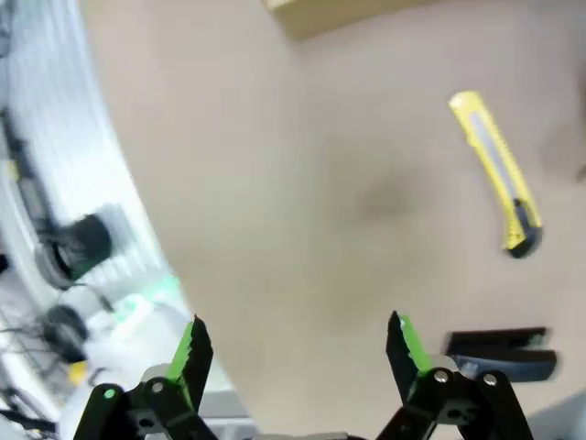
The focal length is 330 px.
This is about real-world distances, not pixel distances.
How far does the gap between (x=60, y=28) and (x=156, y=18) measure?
12.22 inches

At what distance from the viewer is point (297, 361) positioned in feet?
1.007

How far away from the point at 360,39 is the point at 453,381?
0.699ft

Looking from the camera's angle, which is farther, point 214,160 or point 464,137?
point 214,160

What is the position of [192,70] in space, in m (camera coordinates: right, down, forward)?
(-0.076, -0.120, 0.228)

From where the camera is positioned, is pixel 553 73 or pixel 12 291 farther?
pixel 12 291

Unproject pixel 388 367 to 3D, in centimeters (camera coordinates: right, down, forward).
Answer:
(9.3, 13.5, 29.7)

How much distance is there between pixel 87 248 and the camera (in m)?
0.417

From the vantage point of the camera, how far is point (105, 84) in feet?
0.783

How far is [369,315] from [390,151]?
0.459ft

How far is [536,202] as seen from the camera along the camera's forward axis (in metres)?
0.223

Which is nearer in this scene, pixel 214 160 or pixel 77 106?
pixel 214 160

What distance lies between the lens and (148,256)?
18.23 inches

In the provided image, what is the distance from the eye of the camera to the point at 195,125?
24.2cm

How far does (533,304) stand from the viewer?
0.255m

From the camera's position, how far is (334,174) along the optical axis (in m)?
0.242

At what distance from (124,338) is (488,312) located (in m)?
0.423

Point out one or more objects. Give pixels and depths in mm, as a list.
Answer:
- knife (494,169): 219 mm
- small black stapler (499,352): 245 mm
